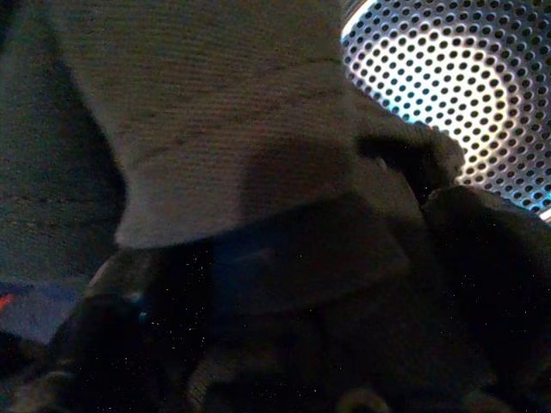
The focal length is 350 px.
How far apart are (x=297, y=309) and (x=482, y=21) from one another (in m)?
0.445

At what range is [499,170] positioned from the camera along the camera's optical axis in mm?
408

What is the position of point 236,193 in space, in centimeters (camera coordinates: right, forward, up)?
(-0.7, 6.3, 0.1)

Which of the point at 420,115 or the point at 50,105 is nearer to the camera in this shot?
the point at 50,105

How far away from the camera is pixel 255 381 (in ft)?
0.217

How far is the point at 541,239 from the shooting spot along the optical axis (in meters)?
0.061

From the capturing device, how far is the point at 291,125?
6.1 centimetres

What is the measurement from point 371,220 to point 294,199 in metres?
0.017

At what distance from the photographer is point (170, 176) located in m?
0.061

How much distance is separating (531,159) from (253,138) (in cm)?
45.1

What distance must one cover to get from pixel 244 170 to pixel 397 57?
428 millimetres

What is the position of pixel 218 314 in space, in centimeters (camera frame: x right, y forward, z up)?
(-1.2, 7.4, -2.4)

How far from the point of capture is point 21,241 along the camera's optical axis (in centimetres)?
7.4

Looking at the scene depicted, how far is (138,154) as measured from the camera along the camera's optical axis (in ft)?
0.196

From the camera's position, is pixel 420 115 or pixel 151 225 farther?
pixel 420 115

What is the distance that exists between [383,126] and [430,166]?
0.030 meters

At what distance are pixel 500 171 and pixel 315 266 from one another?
1.401 feet

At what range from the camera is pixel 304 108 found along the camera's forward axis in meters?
0.061

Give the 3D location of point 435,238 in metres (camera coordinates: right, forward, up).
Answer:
(0.039, 0.085, -0.009)

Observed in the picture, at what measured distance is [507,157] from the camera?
40.3cm
